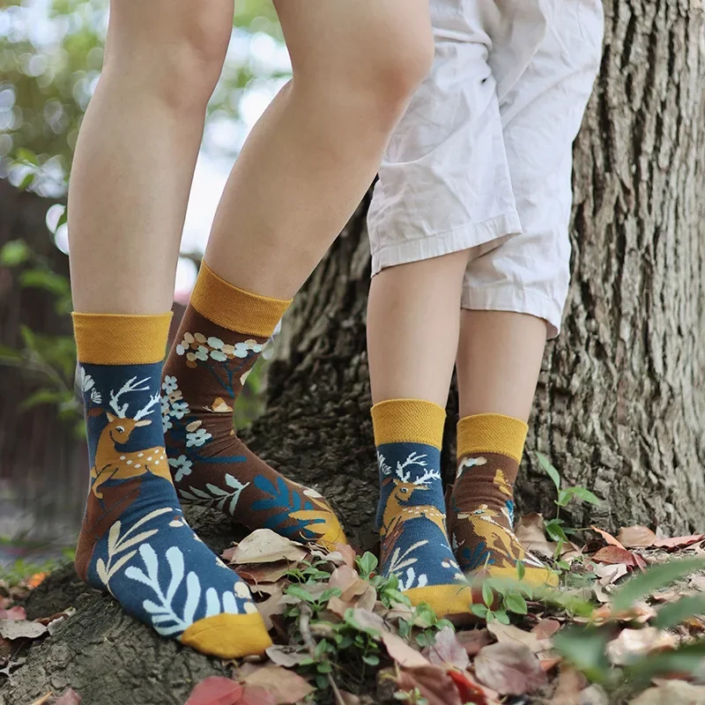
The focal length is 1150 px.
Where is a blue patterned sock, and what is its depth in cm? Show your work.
Position in the image: (148, 501)
Edges: (90, 316), (198, 649)
Size in pixels = sqrt((198 - 90)^2 + (649 - 316)^2) = 350 px
Physical size ≈ 28.3 cm
Distance = focal length * physical size / size in pixels = 1150 * 28.3 / 350 = 93.0 cm
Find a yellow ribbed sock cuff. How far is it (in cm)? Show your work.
Position in the image: (235, 306)
Edges: (194, 288), (278, 322)
Size in pixels = sqrt((278 - 194)^2 + (322 - 288)^2) = 91 px
Physical size ≈ 7.8 cm
Distance = focal length * physical size / size in pixels = 1150 * 7.8 / 91 = 98.6 cm
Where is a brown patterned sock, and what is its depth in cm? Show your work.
Position in the image: (210, 417)
Edges: (202, 266), (263, 525)
Size in pixels = sqrt((263 - 202)^2 + (525 - 266)^2) = 266 px
Physical size ≈ 24.2 cm
Distance = focal length * physical size / size in pixels = 1150 * 24.2 / 266 = 104.6 cm
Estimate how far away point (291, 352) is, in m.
1.419
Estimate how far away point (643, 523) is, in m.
1.254
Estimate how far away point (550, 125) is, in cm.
113.9
